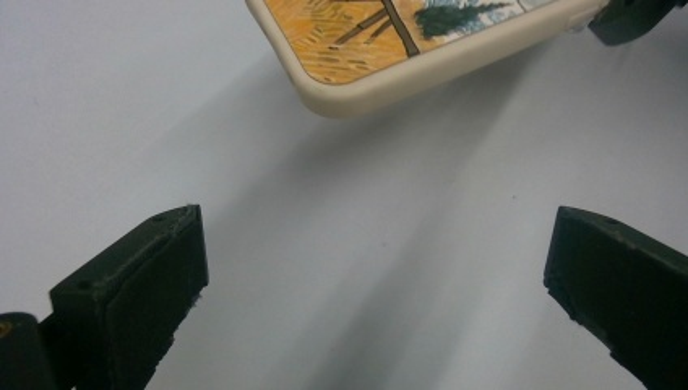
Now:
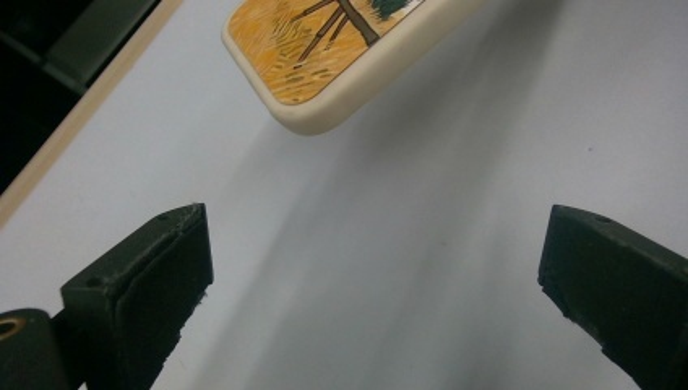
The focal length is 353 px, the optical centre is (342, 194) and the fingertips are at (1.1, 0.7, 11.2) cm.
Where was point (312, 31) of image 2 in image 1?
[353, 20]
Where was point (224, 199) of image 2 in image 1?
[174, 150]
